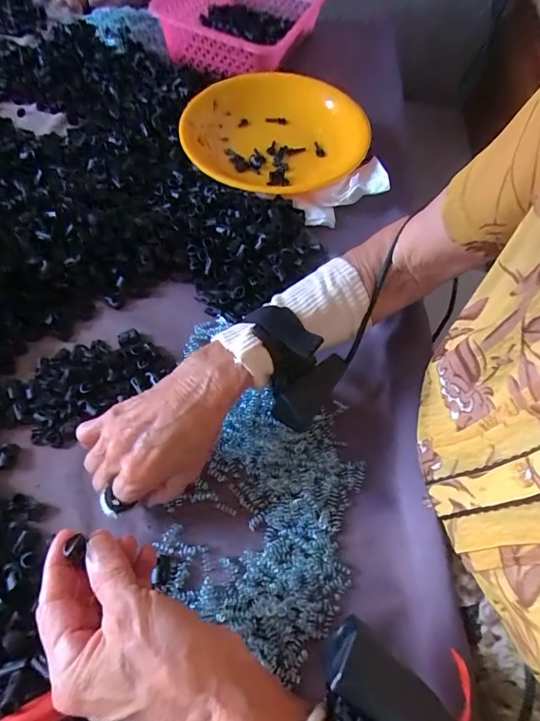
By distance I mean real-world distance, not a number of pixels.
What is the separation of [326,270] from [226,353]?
11.5cm

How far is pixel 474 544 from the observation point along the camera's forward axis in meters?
0.247

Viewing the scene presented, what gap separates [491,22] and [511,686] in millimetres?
1855

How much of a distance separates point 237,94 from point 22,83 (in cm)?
31.6

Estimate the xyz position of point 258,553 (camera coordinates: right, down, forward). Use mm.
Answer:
(-8, 146, 322)

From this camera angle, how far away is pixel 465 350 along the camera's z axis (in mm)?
281

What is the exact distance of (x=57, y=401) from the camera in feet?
1.216

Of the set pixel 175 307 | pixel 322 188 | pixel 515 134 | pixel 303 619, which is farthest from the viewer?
pixel 322 188

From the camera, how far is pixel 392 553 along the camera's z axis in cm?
32.6

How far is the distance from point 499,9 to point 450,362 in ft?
5.679

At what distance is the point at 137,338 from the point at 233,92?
42.4 cm

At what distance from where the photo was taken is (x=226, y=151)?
58.3cm

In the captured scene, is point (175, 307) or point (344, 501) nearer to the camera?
point (344, 501)

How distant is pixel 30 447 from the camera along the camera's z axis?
1.163 ft

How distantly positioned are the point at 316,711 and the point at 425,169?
6.243ft

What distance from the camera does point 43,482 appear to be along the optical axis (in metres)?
0.345

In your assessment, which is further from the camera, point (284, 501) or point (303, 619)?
point (284, 501)

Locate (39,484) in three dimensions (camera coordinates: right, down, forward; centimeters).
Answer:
(-18.7, 10.1, 34.3)

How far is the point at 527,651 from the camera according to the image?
226 mm

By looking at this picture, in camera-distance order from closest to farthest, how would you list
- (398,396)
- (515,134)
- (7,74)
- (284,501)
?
(515,134), (284,501), (398,396), (7,74)

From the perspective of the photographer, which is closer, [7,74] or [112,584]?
[112,584]

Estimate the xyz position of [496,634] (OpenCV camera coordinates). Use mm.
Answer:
(143, 173, 269)

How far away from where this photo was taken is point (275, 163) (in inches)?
22.57
